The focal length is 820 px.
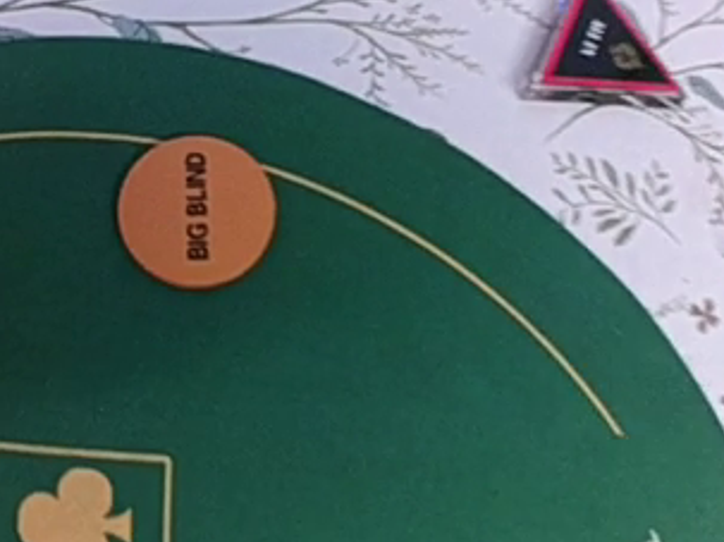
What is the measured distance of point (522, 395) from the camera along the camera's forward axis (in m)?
0.254

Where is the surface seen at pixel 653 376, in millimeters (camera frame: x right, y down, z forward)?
(99, 37, 265)

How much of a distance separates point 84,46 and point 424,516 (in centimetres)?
18.7

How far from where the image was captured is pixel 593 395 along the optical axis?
0.259m

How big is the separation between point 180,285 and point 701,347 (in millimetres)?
179

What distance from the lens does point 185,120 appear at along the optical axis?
0.256 metres

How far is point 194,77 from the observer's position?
0.857 ft

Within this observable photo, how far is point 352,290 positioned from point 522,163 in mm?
77

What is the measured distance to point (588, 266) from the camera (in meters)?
0.270

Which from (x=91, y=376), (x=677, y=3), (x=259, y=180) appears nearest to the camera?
(x=91, y=376)

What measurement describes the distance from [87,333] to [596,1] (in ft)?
0.715

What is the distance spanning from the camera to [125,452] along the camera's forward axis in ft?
0.743

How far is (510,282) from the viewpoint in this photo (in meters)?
0.263

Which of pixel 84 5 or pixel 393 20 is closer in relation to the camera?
pixel 84 5

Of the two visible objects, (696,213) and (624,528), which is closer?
(624,528)

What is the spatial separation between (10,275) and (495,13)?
7.69 inches

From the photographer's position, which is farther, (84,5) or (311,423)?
(84,5)

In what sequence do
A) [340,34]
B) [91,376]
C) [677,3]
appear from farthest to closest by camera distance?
[677,3] → [340,34] → [91,376]

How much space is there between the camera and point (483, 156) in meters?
0.275

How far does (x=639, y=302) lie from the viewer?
0.270 m

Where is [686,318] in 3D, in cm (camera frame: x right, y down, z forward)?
(11.5, 1.8, 27.5)

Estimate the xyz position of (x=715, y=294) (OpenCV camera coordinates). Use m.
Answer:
(0.129, 0.010, 0.279)

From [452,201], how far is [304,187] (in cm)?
4.9
